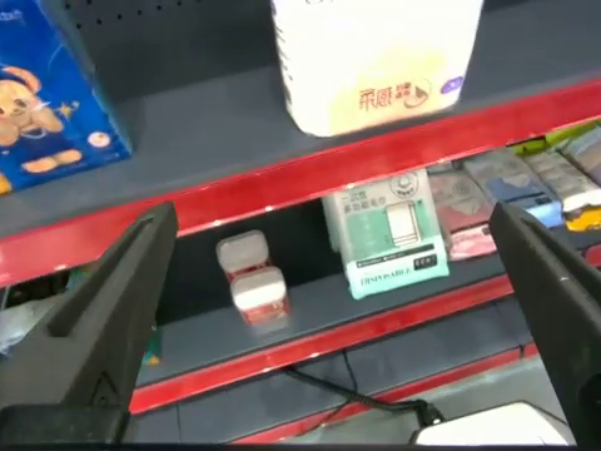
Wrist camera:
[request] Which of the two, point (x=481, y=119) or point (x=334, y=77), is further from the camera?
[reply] point (x=481, y=119)
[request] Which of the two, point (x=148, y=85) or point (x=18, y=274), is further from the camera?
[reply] point (x=148, y=85)
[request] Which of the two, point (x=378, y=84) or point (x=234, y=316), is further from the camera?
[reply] point (x=234, y=316)
